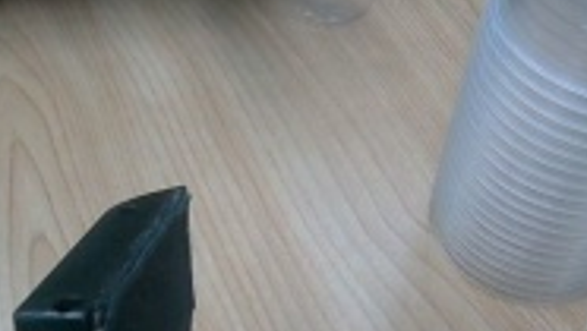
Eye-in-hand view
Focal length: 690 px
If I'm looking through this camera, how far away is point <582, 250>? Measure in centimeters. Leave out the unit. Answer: 20.3
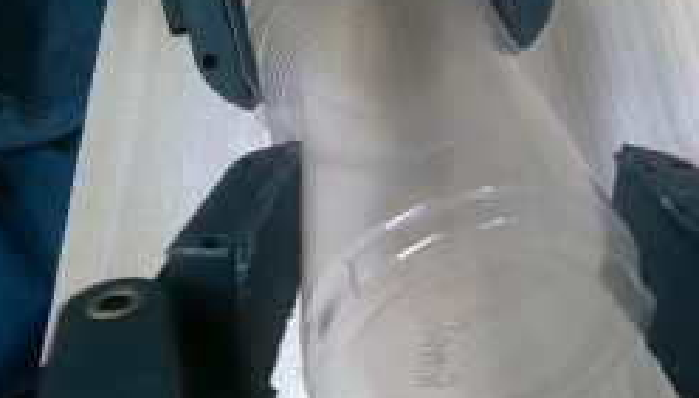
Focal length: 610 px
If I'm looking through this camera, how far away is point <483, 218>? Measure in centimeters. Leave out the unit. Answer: 7.5
